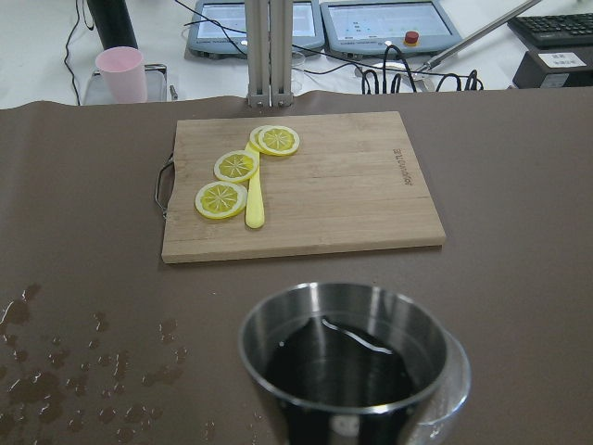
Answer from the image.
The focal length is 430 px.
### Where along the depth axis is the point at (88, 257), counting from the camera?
Approx. 49.6cm

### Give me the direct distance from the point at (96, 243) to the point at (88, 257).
Approx. 2.0cm

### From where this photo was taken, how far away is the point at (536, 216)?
Approx. 55.0cm

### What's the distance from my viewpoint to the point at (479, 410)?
Approx. 40.2cm

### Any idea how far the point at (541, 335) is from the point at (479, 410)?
Approx. 11.4cm

